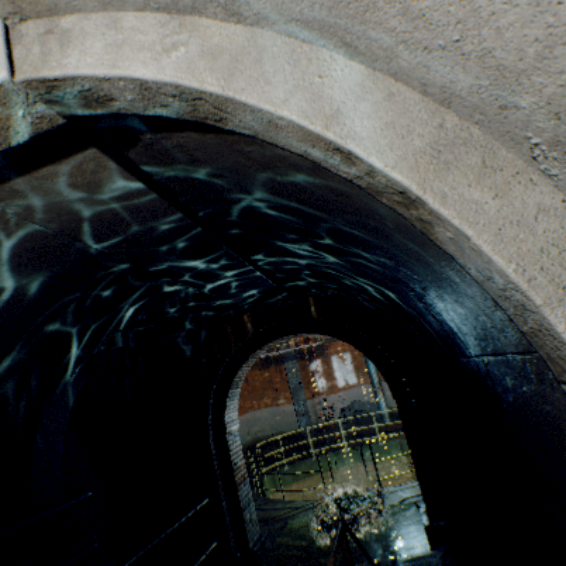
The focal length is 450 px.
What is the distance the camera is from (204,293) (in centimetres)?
622

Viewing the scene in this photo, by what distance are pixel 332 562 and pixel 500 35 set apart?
283 centimetres

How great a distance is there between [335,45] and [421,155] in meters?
0.39

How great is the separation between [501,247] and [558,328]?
0.23 m

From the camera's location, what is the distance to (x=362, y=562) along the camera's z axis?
25.7 ft

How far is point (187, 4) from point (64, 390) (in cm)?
499

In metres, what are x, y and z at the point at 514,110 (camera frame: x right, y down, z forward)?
(0.50, -0.37, 1.07)

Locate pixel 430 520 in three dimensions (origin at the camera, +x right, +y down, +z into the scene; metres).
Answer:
(2.42, 3.99, 7.48)

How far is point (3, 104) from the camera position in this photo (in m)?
1.68

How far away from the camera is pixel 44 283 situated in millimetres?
3749

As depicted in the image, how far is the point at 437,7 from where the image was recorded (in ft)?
3.20

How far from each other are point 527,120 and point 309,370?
22319mm

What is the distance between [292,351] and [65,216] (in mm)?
20371

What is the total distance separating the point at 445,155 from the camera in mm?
1239

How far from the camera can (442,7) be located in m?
0.97

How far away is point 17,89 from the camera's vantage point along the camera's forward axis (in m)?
1.63

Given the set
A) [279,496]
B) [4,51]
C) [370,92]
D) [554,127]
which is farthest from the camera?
[279,496]

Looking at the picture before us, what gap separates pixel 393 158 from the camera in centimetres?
126

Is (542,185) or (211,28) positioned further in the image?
(211,28)

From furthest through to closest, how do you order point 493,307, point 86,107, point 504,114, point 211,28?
point 493,307, point 86,107, point 211,28, point 504,114

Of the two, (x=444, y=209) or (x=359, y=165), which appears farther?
(x=359, y=165)

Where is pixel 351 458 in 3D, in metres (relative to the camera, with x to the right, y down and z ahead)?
(2.78, 7.40, 18.65)
